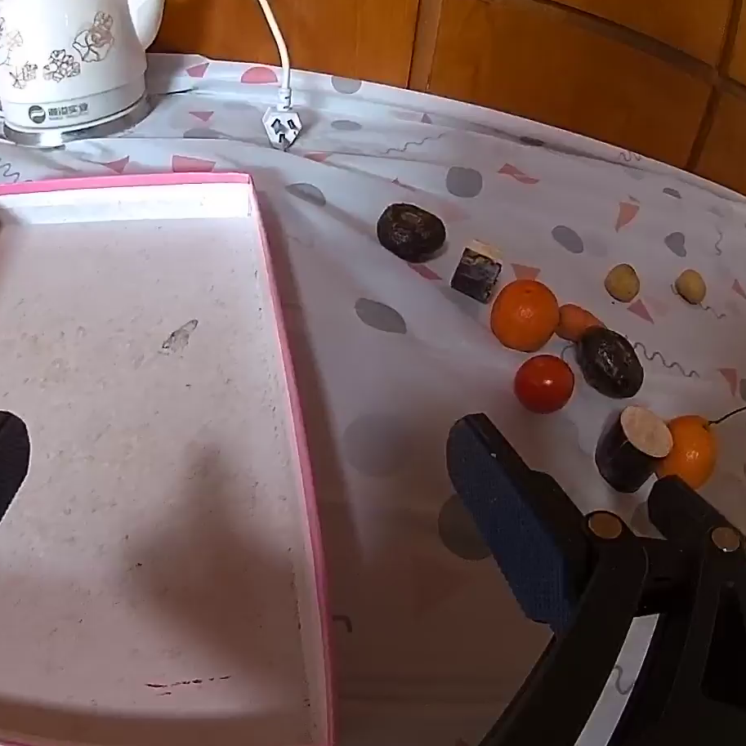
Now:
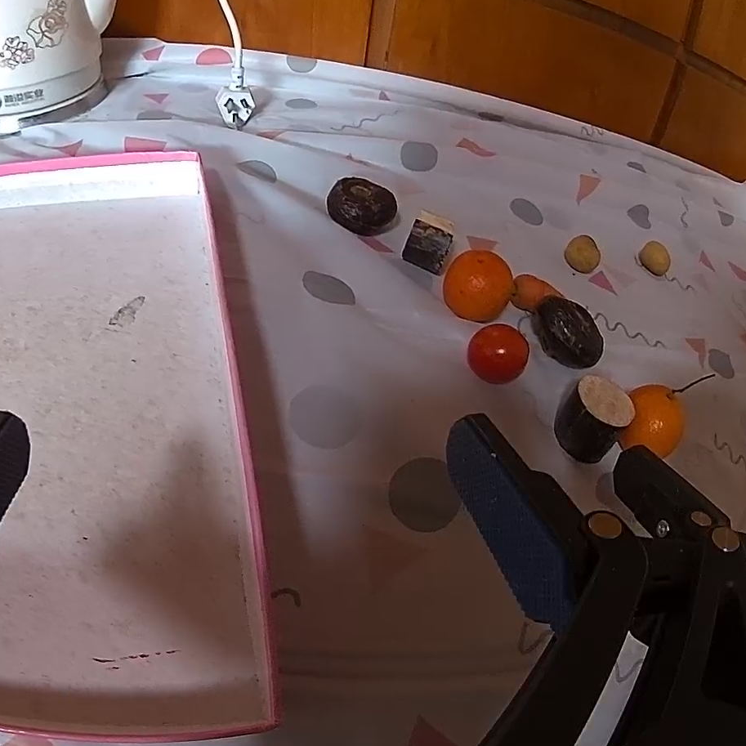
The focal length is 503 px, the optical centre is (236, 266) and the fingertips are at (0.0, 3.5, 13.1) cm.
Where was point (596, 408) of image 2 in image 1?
[636, 439]
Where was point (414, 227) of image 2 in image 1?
[464, 256]
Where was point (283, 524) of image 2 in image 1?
[338, 553]
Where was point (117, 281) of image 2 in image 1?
[167, 303]
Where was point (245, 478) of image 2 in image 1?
[305, 509]
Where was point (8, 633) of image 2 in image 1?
[55, 659]
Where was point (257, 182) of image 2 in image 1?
[306, 205]
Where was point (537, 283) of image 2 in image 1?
[581, 313]
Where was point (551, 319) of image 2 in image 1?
[595, 350]
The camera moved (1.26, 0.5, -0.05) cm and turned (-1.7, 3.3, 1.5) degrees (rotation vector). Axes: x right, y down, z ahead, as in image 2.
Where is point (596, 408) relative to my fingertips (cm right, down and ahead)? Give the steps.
Match in image 1: (636, 439)
Lens distortion: too large to triangulate
Depth ≈ 17.6 cm
Right of the camera ≈ 16.1 cm
Down from the camera ≈ 6.3 cm
Offset = (right, down, depth) - fingertips = (16.1, 6.3, 17.6) - (0.0, 3.5, 13.1) = (16.1, 2.8, 4.5) cm
Would closing now pinch that exact spot? no
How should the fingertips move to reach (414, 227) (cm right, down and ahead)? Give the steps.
Match in image 1: (464, 256)
Lens distortion: too large to triangulate
Depth ≈ 27.3 cm
Right of the camera ≈ 10.1 cm
Down from the camera ≈ -2.2 cm
Offset = (right, down, depth) - fingertips = (10.1, -2.2, 27.3) - (0.0, 3.5, 13.1) = (10.1, -5.7, 14.2) cm
Would closing now pinch that exact spot? no
